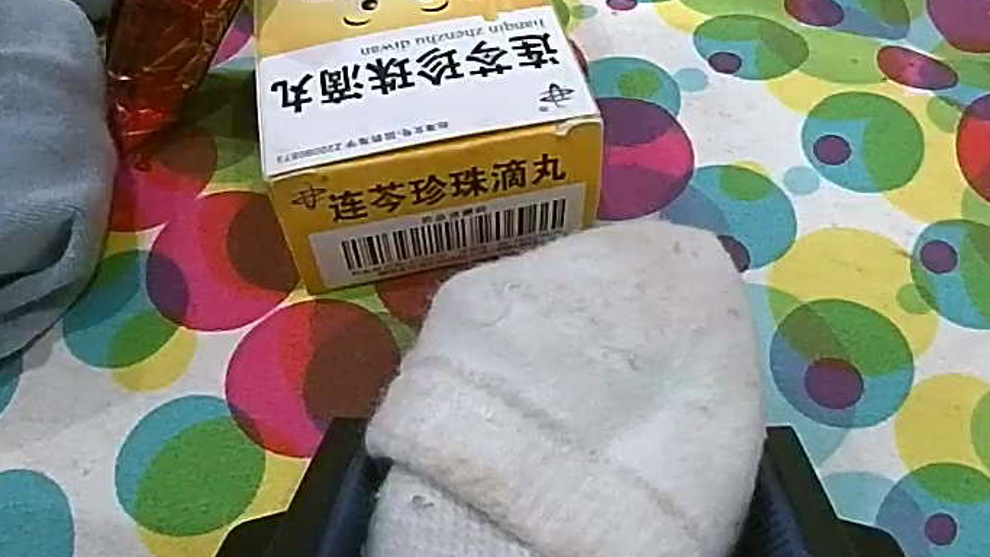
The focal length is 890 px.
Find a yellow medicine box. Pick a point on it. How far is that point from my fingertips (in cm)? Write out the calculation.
Where the fingertips would meet: pixel (571, 469), depth ≈ 12.9 cm
Yellow medicine box: pixel (432, 124), depth ≈ 12.7 cm
Ahead = object depth − fingertip depth = 12.7 − 12.9 = -0.2 cm
Right of the fingertips ≈ -2.0 cm
Down from the fingertips ≈ -5.1 cm
Total distance = √(ahead² + right² + down²) = √((-0.2)² + (-2.0)² + (-5.1)²) = 5.5 cm
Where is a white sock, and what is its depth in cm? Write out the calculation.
Position in the image: (568, 431)
Opposite edges: (381, 496), (741, 525)
Apparent span = √((741 − 381)² + (525 − 496)²) = 361 px
True span ≈ 4.0 cm
Distance = focal length × true span ÷ apparent span = 890 × 4.0 ÷ 361 = 9.9 cm
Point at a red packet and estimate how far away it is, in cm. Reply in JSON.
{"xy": [174, 6], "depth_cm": 14.1}
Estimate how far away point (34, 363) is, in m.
0.13
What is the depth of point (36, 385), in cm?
13.0
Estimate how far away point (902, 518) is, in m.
0.12
